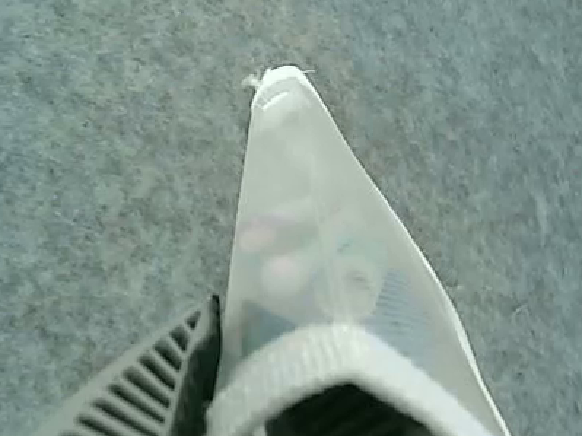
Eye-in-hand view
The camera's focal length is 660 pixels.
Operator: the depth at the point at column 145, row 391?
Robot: That's 4.1 inches.
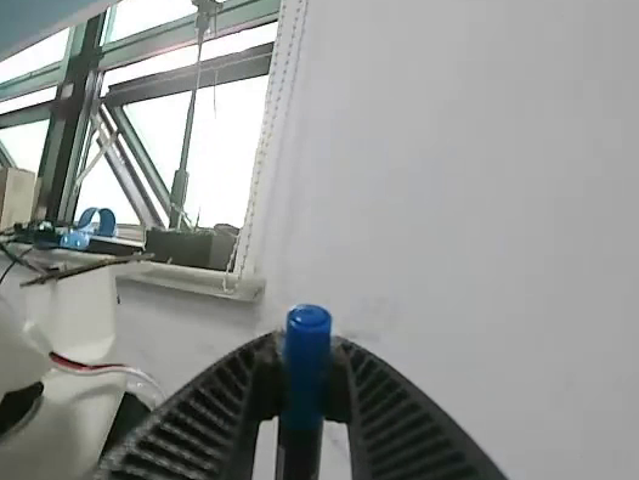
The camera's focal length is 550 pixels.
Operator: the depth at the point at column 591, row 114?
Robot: That's 17.3 inches.
